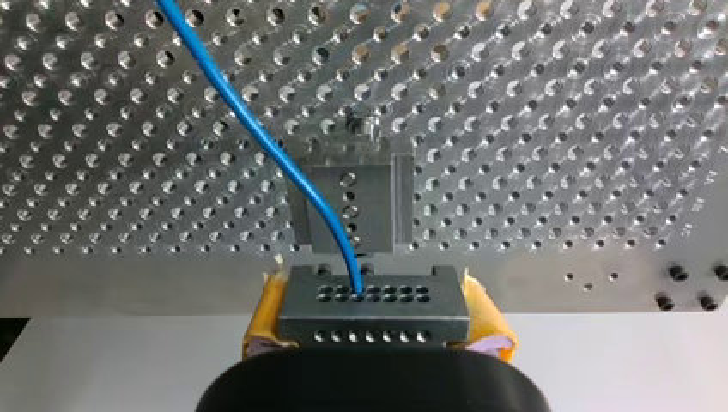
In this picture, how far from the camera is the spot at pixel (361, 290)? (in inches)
It's roughly 4.6 inches from the lens.

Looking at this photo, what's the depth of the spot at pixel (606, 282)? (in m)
Estimated at 0.367 meters.

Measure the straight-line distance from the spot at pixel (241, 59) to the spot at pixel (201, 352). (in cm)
Somewhere around 26.6 centimeters.

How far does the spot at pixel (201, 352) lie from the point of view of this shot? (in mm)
436 millimeters or so.

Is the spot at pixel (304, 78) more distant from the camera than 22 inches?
No

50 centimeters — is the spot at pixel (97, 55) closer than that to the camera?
Yes

